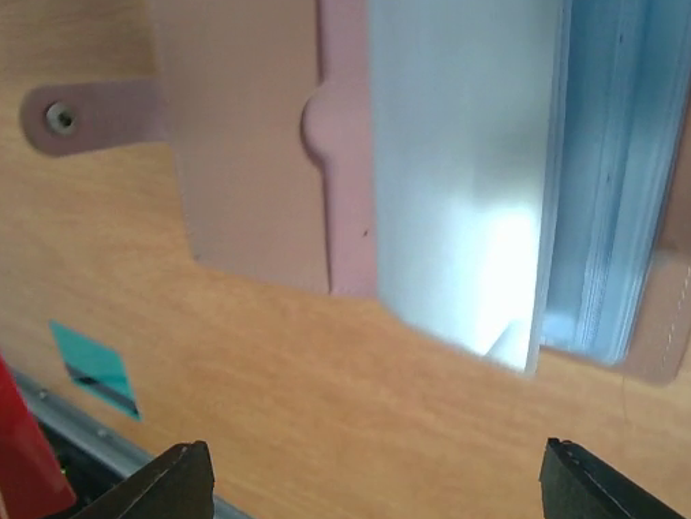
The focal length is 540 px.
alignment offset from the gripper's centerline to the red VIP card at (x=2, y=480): left by 100 mm / down by 38 mm
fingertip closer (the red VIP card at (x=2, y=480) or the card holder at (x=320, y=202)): the card holder
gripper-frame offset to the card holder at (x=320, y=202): left by 18 mm / up by 22 mm / forward by 87 mm
